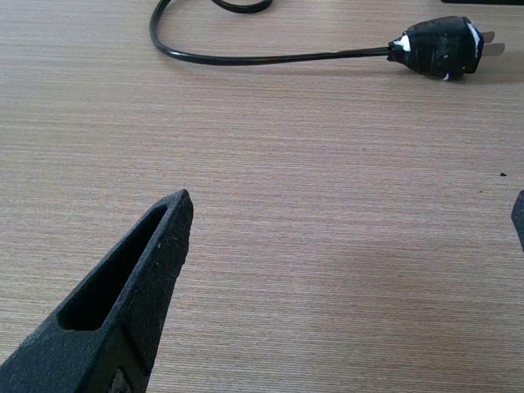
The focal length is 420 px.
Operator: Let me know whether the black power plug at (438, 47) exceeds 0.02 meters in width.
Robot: yep
